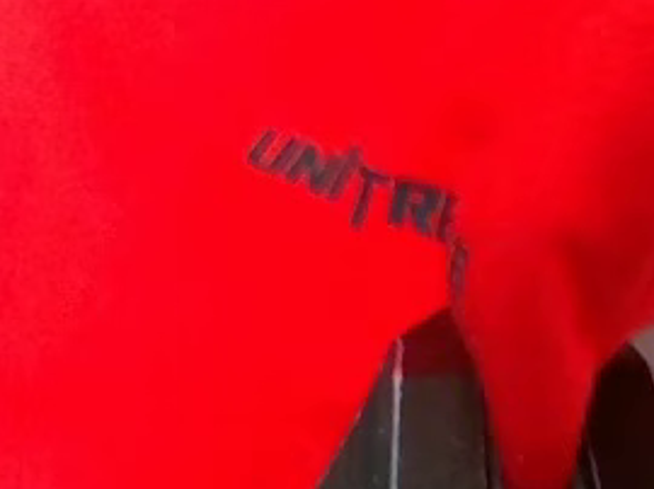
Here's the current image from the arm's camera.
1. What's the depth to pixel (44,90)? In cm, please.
Somewhere near 16.5 centimeters.
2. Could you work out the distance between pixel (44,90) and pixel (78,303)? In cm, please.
approx 3.8 centimeters
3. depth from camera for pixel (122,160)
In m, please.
About 0.148 meters from the camera.
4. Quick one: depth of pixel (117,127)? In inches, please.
5.9 inches.
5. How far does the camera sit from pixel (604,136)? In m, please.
It's about 0.067 meters away.
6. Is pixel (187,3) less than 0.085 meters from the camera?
nope
